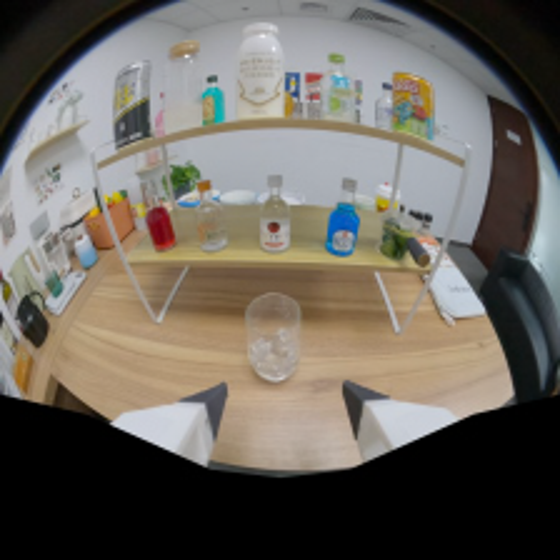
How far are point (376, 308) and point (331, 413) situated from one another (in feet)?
0.781

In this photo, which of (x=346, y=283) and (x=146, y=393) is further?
(x=346, y=283)

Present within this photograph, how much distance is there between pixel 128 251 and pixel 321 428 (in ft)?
2.420

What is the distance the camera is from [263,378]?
313 mm

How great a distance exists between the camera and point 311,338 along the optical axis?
369 millimetres

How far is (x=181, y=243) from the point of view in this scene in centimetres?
31.3

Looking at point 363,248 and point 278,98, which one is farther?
point 363,248

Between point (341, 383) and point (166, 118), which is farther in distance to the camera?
point (341, 383)

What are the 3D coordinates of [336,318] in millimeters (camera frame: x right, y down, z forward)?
(106, 71, 402)

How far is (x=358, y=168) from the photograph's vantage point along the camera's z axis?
1757mm

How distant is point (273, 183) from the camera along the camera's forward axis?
23.4cm

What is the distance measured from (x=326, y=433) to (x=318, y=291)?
0.948 ft

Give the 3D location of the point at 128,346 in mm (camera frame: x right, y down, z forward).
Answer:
(-298, 127, 339)

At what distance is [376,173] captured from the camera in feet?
5.791

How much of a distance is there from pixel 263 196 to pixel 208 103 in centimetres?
44.7

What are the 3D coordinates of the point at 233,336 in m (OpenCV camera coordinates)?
(-0.082, 0.097, 0.373)

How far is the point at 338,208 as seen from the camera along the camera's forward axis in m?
0.250

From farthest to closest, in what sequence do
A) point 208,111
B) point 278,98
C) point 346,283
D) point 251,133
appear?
point 251,133
point 346,283
point 208,111
point 278,98

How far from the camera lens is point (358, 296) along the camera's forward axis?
1.466ft

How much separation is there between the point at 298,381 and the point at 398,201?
0.632 metres

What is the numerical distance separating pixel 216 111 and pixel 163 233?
0.696 feet

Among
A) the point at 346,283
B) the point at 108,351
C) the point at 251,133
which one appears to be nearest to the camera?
the point at 108,351

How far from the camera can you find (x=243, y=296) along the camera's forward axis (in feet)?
1.473
